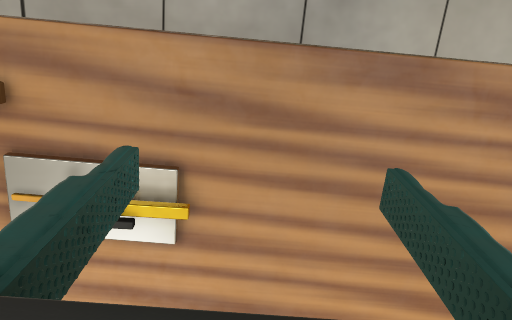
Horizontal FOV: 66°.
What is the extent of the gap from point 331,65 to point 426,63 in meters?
0.103

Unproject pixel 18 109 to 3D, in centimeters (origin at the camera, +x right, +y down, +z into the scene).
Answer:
(-26.8, -5.7, 44.3)

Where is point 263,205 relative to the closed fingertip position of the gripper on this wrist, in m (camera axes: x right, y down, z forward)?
(0.006, 0.046, 0.275)

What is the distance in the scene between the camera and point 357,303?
530 mm

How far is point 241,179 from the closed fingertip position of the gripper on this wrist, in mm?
265

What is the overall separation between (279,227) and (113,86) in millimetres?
257

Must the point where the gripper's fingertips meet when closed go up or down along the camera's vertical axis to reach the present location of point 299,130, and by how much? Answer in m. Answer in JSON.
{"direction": "up", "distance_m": 0.044}

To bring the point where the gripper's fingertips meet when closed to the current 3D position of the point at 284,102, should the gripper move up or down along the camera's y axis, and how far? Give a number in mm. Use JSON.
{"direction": "up", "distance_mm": 74}

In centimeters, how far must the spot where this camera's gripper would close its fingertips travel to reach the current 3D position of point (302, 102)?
25.0

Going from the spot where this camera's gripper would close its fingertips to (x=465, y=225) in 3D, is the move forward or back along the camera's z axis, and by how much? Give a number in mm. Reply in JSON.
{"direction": "back", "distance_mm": 62}

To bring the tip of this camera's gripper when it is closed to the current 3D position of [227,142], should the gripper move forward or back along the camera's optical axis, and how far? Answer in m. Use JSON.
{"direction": "forward", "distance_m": 0.249}

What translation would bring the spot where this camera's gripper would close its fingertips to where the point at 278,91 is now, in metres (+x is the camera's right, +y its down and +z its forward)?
(0.022, -0.086, 0.230)

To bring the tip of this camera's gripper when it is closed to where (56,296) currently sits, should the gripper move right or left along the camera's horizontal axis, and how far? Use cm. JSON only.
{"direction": "left", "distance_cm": 6.4}

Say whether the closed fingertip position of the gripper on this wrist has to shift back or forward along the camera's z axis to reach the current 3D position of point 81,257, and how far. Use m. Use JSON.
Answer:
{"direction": "back", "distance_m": 0.070}

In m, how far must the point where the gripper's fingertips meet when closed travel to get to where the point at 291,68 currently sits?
0.250

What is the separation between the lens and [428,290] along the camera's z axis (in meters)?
0.523

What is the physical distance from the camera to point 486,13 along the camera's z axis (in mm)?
1182

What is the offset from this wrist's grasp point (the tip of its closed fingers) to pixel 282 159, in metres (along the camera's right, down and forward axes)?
(0.028, -0.010, 0.255)

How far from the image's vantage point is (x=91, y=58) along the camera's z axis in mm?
426

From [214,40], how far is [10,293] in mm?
362
